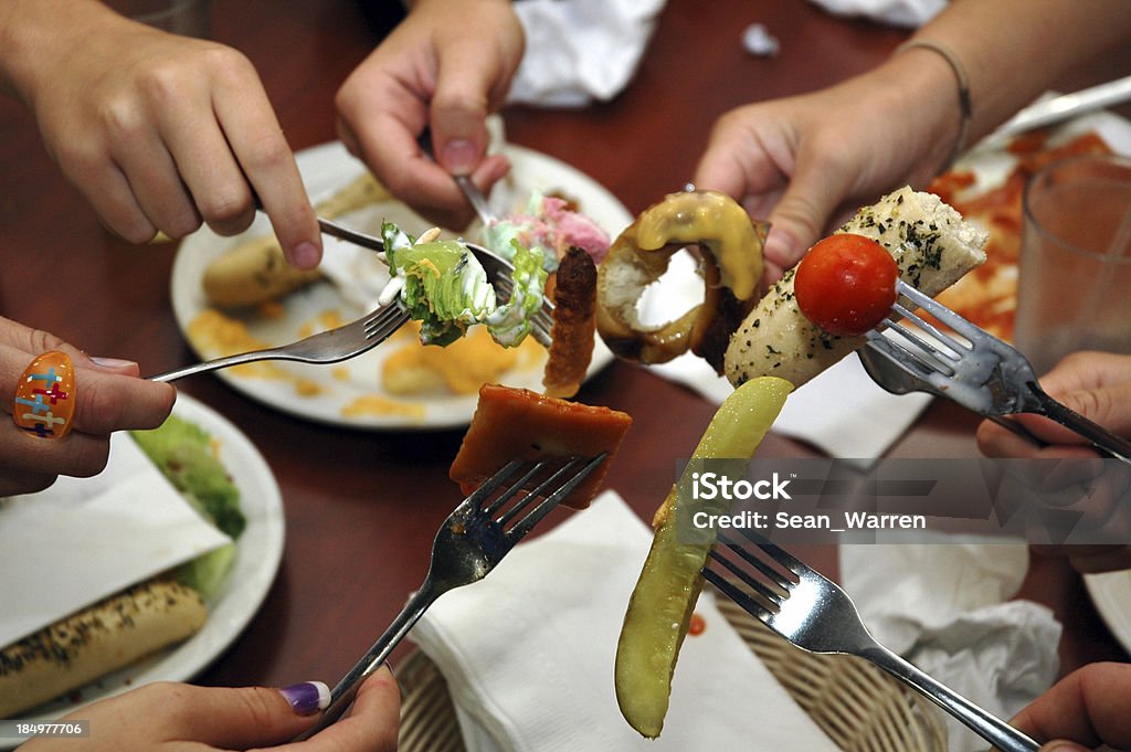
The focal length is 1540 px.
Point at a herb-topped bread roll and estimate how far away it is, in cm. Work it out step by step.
Pixel: (920, 267)
Endpoints: (727, 376), (960, 215)
Apparent size = sqrt((960 - 727)^2 + (376 - 215)^2) = 283 px
Real size: about 9.2 cm
Distance = focal length * real size / apparent size = 1540 * 9.2 / 283 = 50.1 cm
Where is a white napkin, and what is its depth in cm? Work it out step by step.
Pixel: (806, 410)
Endpoints: (642, 303), (895, 438)
Apparent size = sqrt((895 - 642)^2 + (438 - 303)^2) = 287 px
Real size: about 13.5 cm
Distance = focal length * real size / apparent size = 1540 * 13.5 / 287 = 72.4 cm
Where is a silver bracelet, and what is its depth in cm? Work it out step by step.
Pixel: (961, 92)
Endpoints: (932, 40), (964, 149)
Apparent size = sqrt((964 - 932)^2 + (149 - 40)^2) = 114 px
Real size: about 5.5 cm
Distance = focal length * real size / apparent size = 1540 * 5.5 / 114 = 74.3 cm
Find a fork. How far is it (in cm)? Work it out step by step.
Pixel: (469, 552)
Endpoints: (299, 738), (603, 453)
Apparent size = sqrt((603 - 299)^2 + (738 - 453)^2) = 417 px
Real size: about 13.6 cm
Distance = focal length * real size / apparent size = 1540 * 13.6 / 417 = 50.2 cm
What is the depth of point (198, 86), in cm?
60.0
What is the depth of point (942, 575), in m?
0.655
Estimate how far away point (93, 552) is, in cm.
61.4
